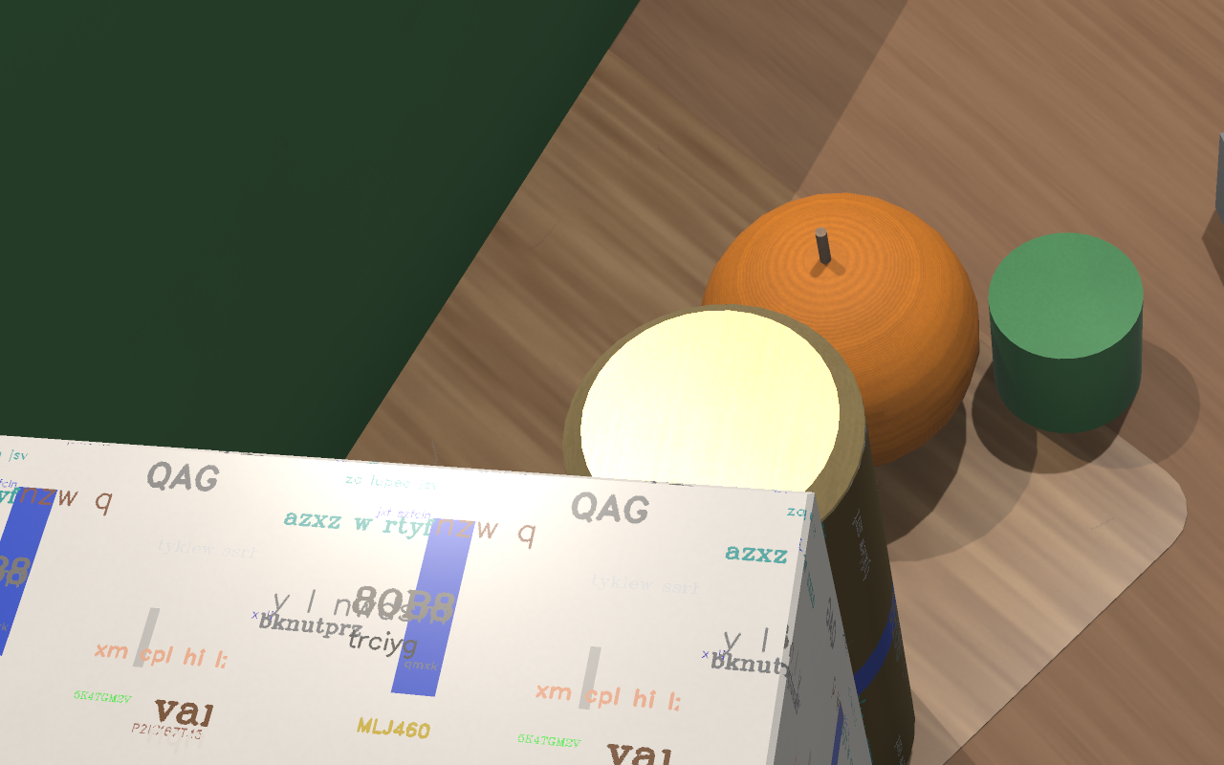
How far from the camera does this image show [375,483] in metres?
0.322

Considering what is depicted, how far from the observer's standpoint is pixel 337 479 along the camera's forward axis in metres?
0.323

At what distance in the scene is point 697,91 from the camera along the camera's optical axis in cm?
62.1

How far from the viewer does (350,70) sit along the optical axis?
522mm

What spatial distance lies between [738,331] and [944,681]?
137 mm

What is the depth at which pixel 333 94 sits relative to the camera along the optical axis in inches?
20.45

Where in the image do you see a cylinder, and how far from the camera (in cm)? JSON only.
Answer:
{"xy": [1066, 332], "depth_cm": 52.4}

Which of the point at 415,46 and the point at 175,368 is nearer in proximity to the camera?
the point at 175,368

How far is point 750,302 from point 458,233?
0.104m

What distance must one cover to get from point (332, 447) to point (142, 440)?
0.079 m

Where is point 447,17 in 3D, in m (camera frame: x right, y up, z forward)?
(-0.038, 0.085, 0.552)

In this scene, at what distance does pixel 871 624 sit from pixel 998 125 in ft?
0.643

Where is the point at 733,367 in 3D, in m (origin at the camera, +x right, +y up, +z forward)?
(0.021, 0.003, 0.413)

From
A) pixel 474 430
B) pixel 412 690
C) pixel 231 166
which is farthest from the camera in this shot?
pixel 474 430

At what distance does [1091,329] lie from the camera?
0.523 metres

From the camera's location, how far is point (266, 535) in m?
0.320

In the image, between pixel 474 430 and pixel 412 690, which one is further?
pixel 474 430

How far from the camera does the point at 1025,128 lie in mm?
596
